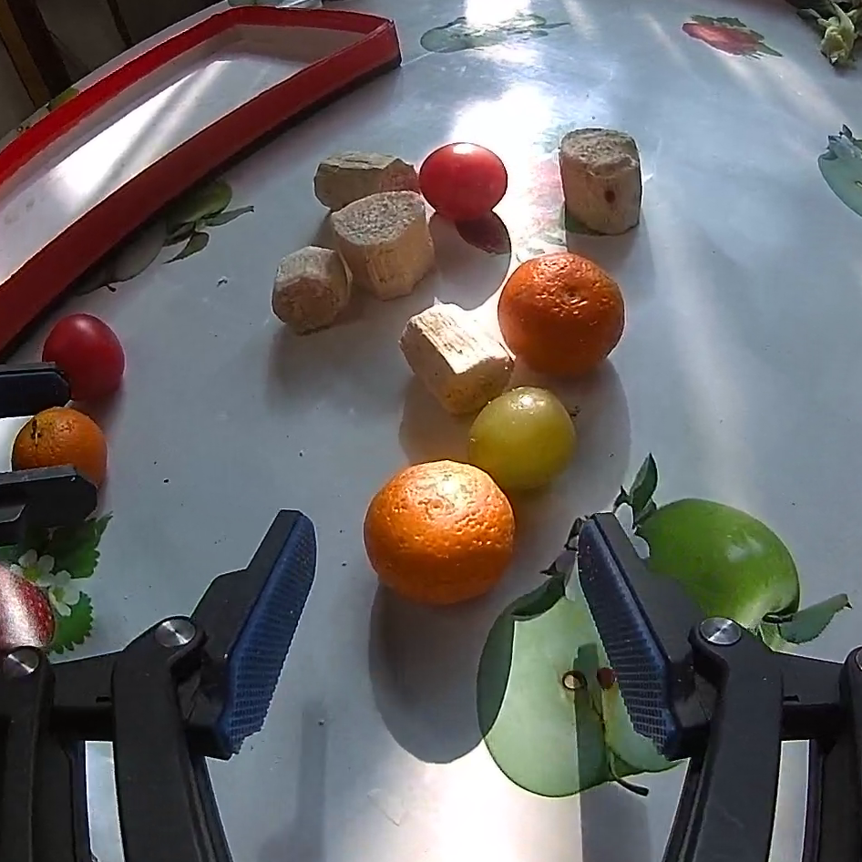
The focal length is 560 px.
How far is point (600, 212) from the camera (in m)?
0.195
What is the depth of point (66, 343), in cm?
17.0
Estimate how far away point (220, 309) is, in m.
0.204
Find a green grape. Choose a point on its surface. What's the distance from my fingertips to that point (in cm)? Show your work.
Where the fingertips would meet: pixel (448, 532), depth ≈ 12.9 cm
Green grape: pixel (521, 436), depth ≈ 13.6 cm
Forward = object depth - fingertip depth = 13.6 - 12.9 = 0.7 cm
Right of the fingertips ≈ 1.8 cm
Down from the fingertips ≈ -2.2 cm
Total distance = sqrt(forward^2 + right^2 + down^2) = sqrt(0.7^2 + 1.8^2 + (-2.2)^2) = 2.9 cm
